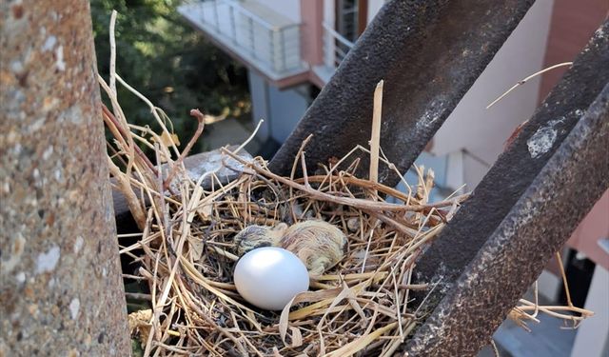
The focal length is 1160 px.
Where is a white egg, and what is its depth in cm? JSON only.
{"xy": [270, 277], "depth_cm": 61.9}
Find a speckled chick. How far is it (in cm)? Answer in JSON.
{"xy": [315, 245], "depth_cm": 64.6}
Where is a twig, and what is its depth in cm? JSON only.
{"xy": [376, 133], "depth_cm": 63.9}
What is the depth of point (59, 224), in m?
0.41
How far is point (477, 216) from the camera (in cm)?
53.6
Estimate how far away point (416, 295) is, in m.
0.58
